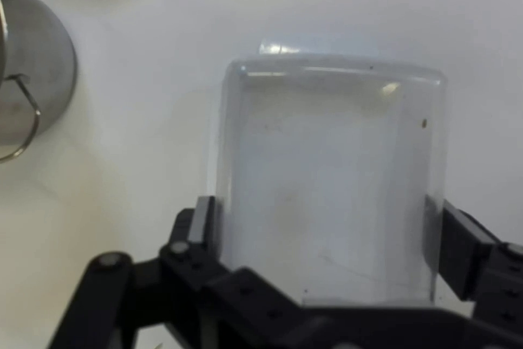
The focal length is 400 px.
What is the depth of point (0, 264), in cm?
23.6
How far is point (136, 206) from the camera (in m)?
0.224
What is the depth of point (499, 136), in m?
0.200
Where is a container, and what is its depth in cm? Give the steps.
Position in the image: (329, 168)
Edge pixels: (215, 172), (442, 189)
Size in the image = sqrt((442 - 215)**2 + (189 - 172)**2) = 228 px
Actual size ~ 11.8 cm
Depth = focal length * actual size / size in the image = 400 * 11.8 / 228 = 20.7 cm
